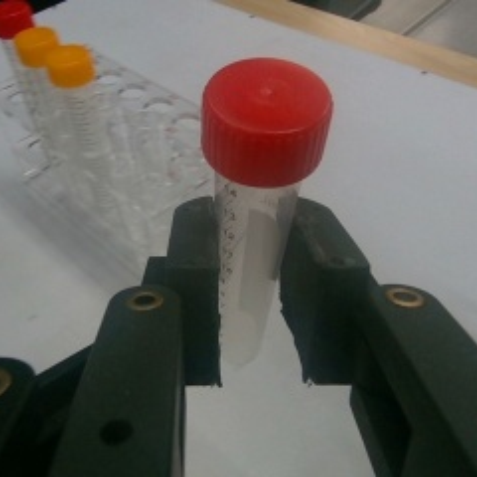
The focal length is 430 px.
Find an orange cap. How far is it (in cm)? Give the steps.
Position in the image: (70, 68)
Endpoints: (46, 66), (92, 66)
Apparent size = 92 − 46 = 46 px
True size ≈ 2.0 cm
Depth = focal length × true size / apparent size = 430 × 2.0 / 46 = 18.7 cm
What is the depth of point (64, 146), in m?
0.232
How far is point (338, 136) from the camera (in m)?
0.345
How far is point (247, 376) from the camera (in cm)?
22.1
